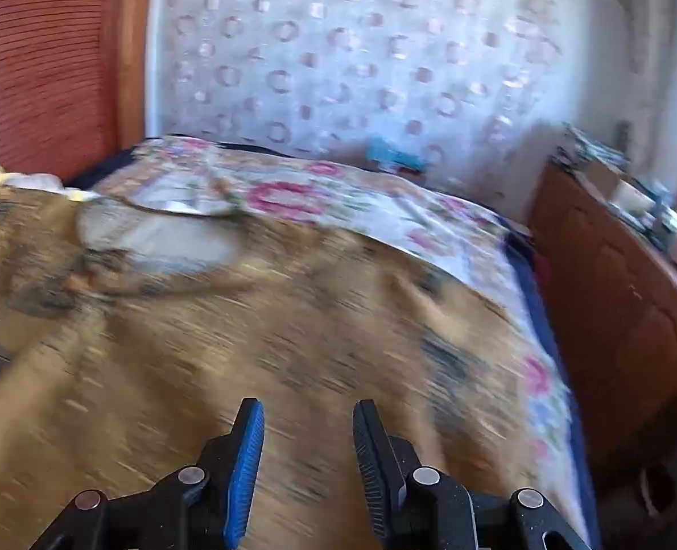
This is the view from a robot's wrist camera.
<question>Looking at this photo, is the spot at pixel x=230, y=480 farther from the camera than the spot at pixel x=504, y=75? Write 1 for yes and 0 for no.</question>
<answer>0</answer>
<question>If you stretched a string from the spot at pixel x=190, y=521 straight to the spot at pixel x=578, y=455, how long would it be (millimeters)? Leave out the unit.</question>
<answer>684</answer>
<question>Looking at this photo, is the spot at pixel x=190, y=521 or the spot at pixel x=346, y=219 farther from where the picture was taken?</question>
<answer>spot at pixel x=346, y=219</answer>
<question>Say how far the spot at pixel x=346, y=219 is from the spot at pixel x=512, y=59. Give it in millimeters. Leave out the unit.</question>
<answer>1454</answer>
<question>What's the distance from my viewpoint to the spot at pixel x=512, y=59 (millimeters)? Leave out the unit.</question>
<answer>1449</answer>
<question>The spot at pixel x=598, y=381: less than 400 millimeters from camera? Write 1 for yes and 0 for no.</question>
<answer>0</answer>
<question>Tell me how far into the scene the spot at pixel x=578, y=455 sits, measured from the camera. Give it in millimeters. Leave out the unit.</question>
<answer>468</answer>
